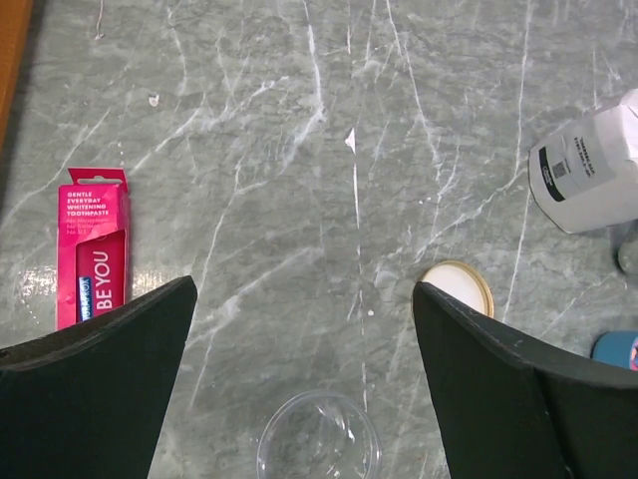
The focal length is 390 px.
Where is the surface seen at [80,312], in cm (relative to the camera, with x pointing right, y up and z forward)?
(-15.5, -4.6, 25.3)

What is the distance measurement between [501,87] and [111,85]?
1.340ft

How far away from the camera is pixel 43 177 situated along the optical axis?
0.287 m

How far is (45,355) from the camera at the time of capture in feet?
0.246

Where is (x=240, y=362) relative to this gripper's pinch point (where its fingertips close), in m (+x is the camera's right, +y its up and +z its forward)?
(-0.054, -0.076, 0.155)

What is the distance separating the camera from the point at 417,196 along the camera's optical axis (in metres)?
0.384

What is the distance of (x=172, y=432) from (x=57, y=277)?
0.456 feet

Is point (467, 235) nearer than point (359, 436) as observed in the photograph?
No

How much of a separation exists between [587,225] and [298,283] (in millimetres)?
320

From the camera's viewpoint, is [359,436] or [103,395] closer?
[103,395]

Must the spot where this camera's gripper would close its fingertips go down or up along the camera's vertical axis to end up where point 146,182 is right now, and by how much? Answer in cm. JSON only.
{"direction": "up", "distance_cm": 6.5}

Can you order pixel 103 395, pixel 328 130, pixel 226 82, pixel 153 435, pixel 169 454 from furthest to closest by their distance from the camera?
pixel 328 130 > pixel 226 82 > pixel 169 454 > pixel 153 435 > pixel 103 395

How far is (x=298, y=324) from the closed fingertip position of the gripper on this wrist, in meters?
0.181

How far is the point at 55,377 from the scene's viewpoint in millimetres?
71

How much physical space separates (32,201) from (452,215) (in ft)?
1.184

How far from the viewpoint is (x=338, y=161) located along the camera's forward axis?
364mm

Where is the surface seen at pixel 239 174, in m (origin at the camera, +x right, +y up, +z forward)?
(-0.066, 0.058, 0.333)

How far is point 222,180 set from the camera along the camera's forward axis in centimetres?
32.7

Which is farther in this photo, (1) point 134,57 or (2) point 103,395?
(1) point 134,57

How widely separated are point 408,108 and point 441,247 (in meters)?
0.148

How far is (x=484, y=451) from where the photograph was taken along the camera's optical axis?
0.085m

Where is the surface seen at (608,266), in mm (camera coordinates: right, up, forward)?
(337, -29, 447)

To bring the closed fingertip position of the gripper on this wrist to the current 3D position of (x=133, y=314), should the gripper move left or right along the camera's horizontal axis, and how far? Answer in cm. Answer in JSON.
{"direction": "left", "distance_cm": 4.3}

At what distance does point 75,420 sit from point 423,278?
0.321 metres

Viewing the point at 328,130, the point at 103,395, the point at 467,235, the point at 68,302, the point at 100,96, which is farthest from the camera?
the point at 467,235

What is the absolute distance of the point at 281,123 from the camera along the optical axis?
0.354 meters

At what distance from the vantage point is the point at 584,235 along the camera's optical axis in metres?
0.445
